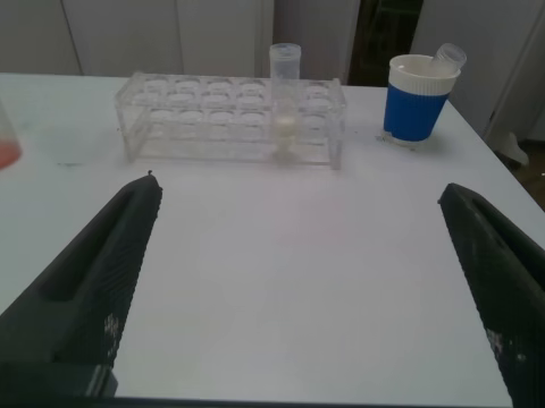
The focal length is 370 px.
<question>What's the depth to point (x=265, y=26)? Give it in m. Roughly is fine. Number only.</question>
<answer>1.04</answer>
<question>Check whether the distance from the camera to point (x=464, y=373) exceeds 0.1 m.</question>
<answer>yes</answer>
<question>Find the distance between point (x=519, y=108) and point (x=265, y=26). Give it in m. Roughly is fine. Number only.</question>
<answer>1.22</answer>
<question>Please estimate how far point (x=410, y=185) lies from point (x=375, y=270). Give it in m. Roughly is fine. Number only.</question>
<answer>0.14</answer>
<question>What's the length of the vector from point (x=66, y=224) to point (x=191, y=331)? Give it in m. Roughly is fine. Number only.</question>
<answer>0.17</answer>
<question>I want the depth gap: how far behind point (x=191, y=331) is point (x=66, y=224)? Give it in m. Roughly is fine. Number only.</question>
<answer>0.08</answer>
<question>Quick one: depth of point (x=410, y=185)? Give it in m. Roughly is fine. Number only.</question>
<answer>0.40</answer>
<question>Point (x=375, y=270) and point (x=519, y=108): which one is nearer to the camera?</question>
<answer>point (x=375, y=270)</answer>
